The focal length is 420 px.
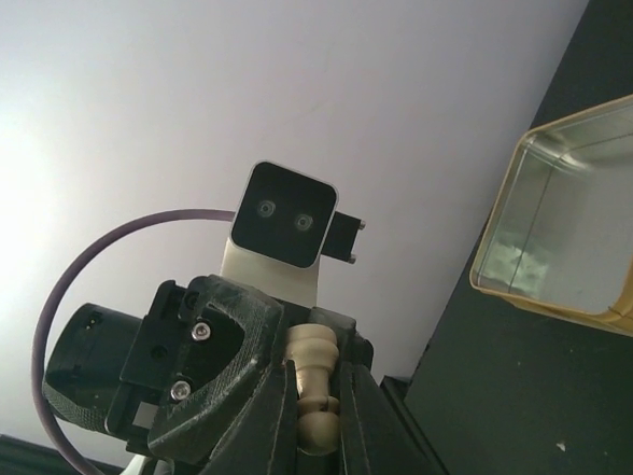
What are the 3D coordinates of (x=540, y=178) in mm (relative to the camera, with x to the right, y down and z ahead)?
(249, -66, 472)

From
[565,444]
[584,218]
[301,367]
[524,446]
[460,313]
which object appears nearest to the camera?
[301,367]

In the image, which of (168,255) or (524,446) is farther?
(168,255)

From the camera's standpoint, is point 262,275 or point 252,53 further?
point 252,53

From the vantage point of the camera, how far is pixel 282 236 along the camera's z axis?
0.19 metres

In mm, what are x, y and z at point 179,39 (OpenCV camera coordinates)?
(-186, -269, 566)

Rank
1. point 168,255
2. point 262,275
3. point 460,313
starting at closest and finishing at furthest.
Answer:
point 262,275, point 460,313, point 168,255

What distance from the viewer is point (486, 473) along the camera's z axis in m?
0.41

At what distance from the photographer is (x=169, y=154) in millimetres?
591

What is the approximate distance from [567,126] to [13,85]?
2.235 ft

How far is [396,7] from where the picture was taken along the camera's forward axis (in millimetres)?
592

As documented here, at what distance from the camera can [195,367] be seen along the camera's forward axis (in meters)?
0.15

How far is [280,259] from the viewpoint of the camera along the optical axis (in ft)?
0.63

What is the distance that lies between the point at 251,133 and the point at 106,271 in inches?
11.59

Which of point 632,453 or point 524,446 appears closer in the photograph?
point 632,453

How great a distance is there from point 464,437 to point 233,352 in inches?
15.64

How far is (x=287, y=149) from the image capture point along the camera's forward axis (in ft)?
1.99

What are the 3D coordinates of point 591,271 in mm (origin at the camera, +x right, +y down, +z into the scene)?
(248, 31, 382)

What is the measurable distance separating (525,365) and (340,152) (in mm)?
362

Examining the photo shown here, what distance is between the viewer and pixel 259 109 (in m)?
0.59

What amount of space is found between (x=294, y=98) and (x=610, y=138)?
378 mm

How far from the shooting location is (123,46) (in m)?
0.56

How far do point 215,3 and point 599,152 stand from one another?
0.50 metres
